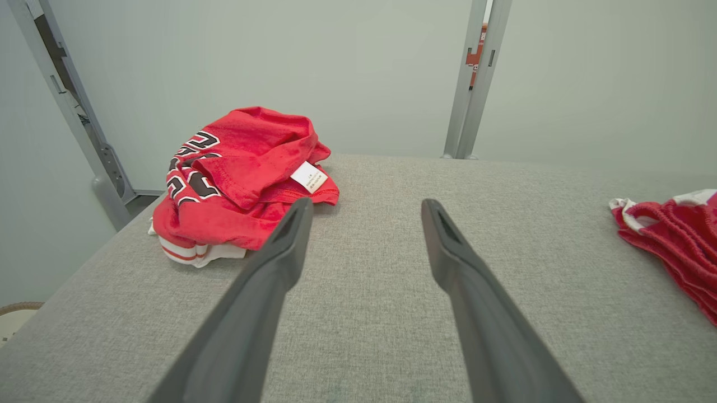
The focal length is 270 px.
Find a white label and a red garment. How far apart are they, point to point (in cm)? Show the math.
White label: at (307, 175), depth ≈ 29.2 cm
Red garment: at (235, 192), depth ≈ 26.3 cm
Offset across the image ≈ 6.6 cm
Depth offset = 29.2 − 26.3 = 2.9 cm
Distance = √(offset across the image² + depth offset²) = √(6.6² + 2.9²) = 7.2 cm
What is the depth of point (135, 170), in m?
0.803
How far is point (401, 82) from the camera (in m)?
0.644
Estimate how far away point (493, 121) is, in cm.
68.2
